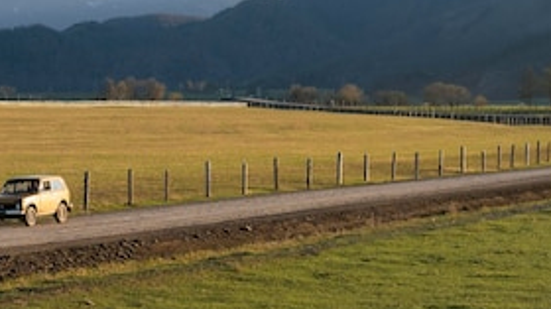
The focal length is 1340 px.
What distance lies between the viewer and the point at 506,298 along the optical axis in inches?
991

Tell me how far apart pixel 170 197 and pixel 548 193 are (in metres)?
15.2

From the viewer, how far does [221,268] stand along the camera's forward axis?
28556mm

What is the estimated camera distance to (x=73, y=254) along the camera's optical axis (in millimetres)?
31820

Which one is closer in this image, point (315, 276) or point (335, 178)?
point (315, 276)

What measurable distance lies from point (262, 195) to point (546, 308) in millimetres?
28738

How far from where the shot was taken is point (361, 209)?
45.7 metres

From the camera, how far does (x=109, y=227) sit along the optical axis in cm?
3897

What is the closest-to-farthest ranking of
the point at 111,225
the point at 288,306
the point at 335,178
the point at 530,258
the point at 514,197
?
the point at 288,306, the point at 530,258, the point at 111,225, the point at 514,197, the point at 335,178

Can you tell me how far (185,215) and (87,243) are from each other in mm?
8836

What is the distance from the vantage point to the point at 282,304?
2399cm

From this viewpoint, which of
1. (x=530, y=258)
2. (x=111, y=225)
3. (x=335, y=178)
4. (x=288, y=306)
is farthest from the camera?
(x=335, y=178)

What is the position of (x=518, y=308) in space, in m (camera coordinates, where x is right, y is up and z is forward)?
(4.19, -2.66, 23.94)

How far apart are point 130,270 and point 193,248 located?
16.7 ft

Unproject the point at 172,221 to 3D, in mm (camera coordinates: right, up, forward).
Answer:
(-3143, -2042, 40929)

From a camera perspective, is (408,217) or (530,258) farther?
(408,217)

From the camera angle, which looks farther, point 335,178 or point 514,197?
point 335,178

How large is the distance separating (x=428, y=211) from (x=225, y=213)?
6799mm

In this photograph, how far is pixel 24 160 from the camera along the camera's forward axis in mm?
69454

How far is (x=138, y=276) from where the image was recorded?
27.3 m

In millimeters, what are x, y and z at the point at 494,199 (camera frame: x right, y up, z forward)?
(8061, -1661, 50801)

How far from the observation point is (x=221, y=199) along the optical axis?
5011 cm

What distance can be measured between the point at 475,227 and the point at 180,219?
900cm
